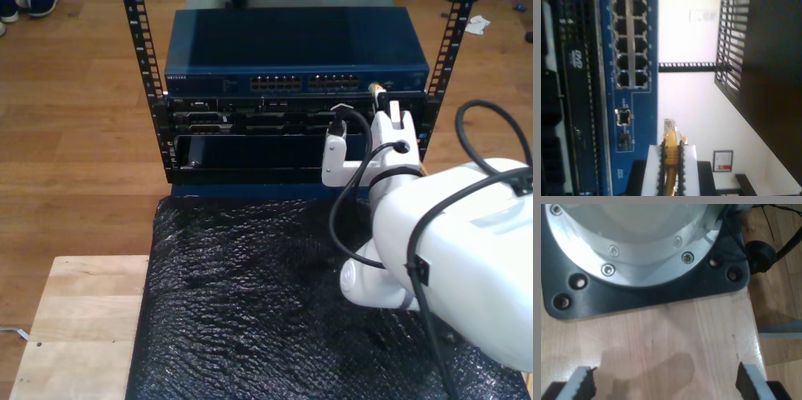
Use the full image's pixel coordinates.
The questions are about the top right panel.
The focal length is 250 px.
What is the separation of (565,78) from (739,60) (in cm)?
33.2

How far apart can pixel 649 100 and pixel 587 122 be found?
0.170 feet

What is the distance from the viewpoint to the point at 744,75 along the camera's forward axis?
1.393ft

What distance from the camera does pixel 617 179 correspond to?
23.1 centimetres

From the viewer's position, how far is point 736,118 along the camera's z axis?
4.140 metres

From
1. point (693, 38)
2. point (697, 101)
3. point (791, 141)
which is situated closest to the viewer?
point (791, 141)

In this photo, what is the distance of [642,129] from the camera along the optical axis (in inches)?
8.56

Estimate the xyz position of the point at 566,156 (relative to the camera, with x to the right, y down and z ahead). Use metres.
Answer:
(-0.090, 0.049, 0.208)

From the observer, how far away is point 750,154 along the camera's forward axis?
4.604m

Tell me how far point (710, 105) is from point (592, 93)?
3.820m

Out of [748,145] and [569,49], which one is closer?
[569,49]

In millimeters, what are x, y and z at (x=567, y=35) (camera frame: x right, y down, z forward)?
(-75, -43, 176)

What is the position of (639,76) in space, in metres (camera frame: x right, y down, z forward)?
(-0.028, -0.016, 0.202)

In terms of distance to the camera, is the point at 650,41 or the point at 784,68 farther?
the point at 784,68

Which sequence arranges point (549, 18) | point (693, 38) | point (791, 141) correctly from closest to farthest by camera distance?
point (549, 18) → point (791, 141) → point (693, 38)

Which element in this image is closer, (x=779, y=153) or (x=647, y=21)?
(x=647, y=21)

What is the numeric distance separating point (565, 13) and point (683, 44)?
8.896 ft

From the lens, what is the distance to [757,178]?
493.4 cm

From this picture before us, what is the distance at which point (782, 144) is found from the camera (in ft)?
0.995

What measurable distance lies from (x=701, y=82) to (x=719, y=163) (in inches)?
70.62

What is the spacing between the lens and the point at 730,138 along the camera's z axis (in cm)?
433.1

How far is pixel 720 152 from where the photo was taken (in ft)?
14.823

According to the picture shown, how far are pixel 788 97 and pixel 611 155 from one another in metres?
0.207
